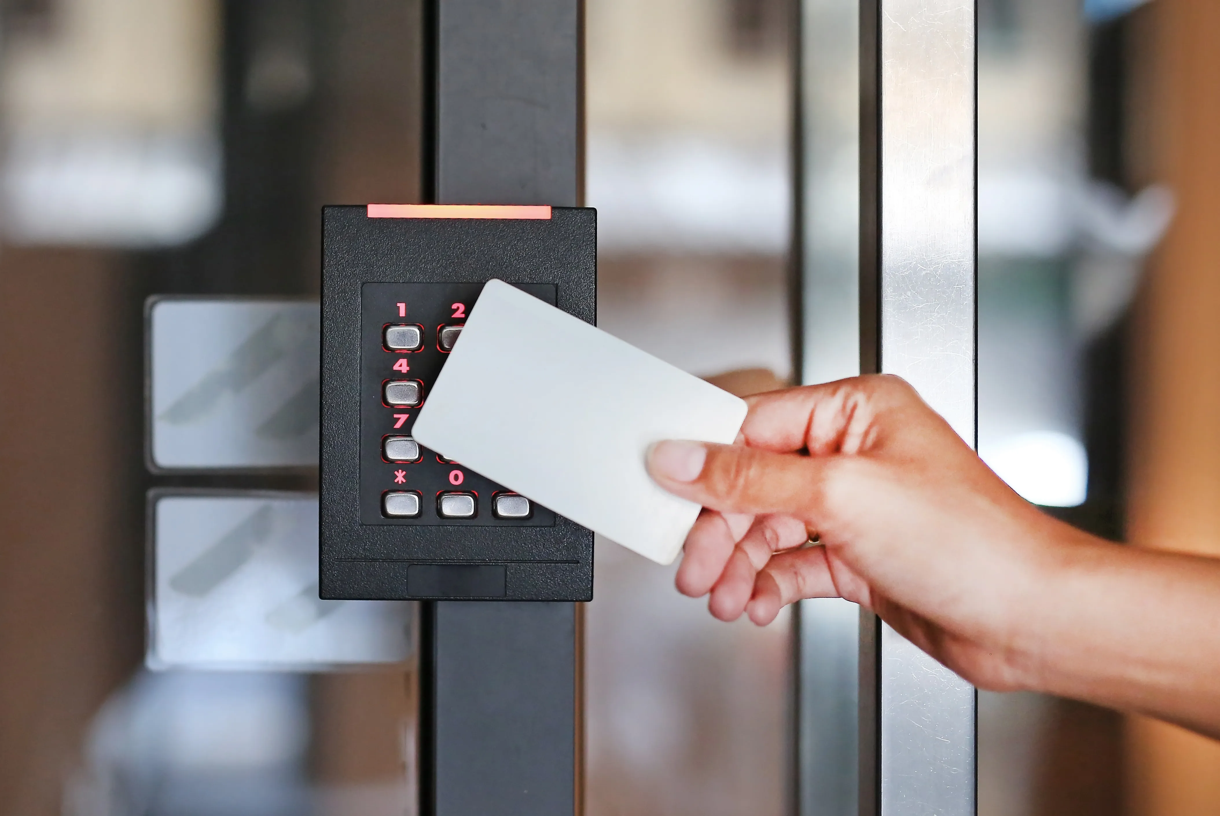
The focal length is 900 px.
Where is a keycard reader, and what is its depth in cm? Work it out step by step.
Location: (389, 384)
Endpoints: (430, 597), (437, 205)
Span in pixels = √((437 − 430)² + (597 − 205)²) = 392 px
Physical span ≈ 12.2 cm
Distance from the camera = focal length × physical span ÷ span in pixels = 900 × 12.2 ÷ 392 = 28.0 cm
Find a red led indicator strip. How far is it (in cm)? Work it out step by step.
Location: (458, 211)
Endpoints: (369, 210), (549, 211)
Span in pixels = √((549 − 369)² + (211 − 210)²) = 180 px
Physical span ≈ 5.7 cm
Distance from the camera = focal length × physical span ÷ span in pixels = 900 × 5.7 ÷ 180 = 28.5 cm
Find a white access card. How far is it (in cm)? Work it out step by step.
Location: (571, 417)
Endpoints: (449, 356), (698, 505)
Span in pixels = √((698 − 449)² + (505 − 356)²) = 290 px
Physical span ≈ 8.6 cm
Distance from the camera = focal length × physical span ÷ span in pixels = 900 × 8.6 ÷ 290 = 26.7 cm
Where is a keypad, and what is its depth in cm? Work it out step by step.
Location: (398, 403)
Endpoints: (400, 283), (439, 525)
Span in pixels = √((439 − 400)² + (525 − 283)²) = 245 px
Physical span ≈ 7.6 cm
Distance from the camera = focal length × physical span ÷ span in pixels = 900 × 7.6 ÷ 245 = 27.9 cm
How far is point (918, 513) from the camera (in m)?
0.283
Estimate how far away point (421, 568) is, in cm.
28.2
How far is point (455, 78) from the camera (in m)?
0.302
